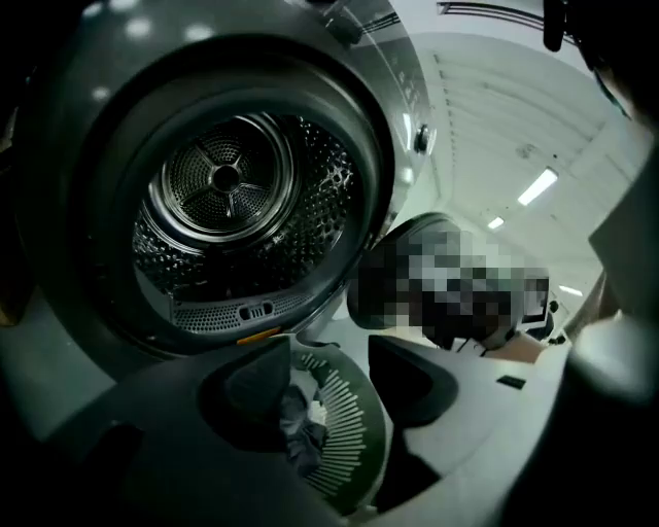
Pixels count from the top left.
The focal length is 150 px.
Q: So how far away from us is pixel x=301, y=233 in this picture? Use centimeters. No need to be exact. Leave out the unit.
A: 62
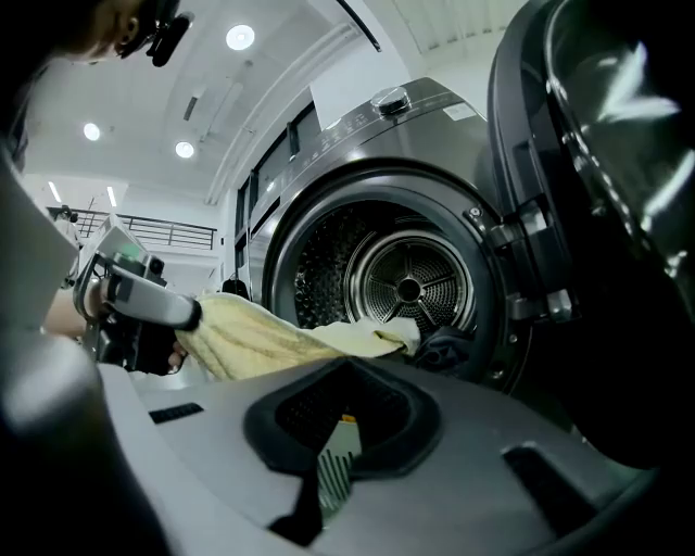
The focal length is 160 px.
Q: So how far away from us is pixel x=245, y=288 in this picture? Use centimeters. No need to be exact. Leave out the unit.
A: 296
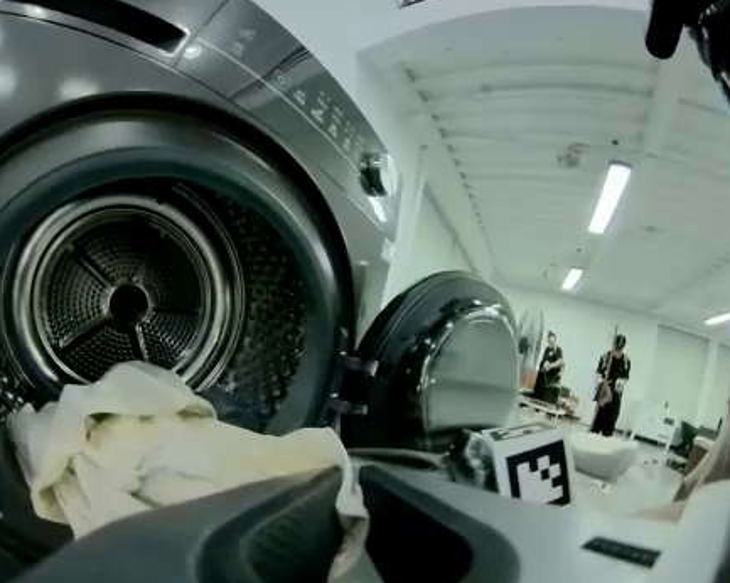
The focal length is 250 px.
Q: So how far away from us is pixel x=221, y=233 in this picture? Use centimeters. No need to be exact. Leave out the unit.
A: 61
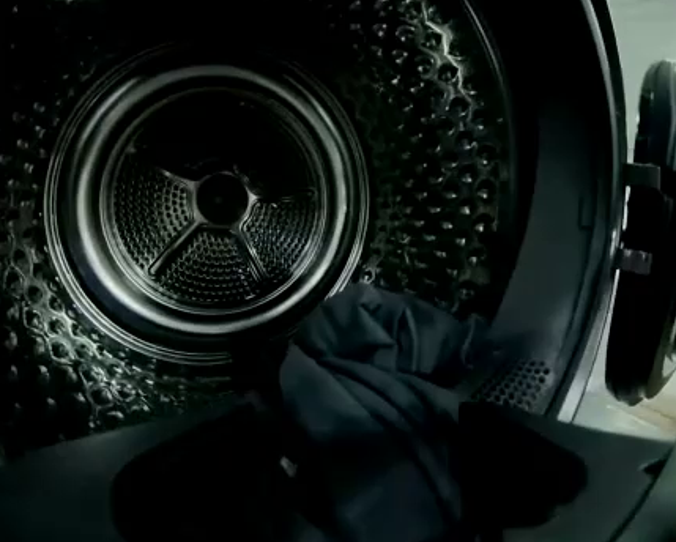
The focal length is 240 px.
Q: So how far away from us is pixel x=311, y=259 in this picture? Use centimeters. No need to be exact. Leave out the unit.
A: 50
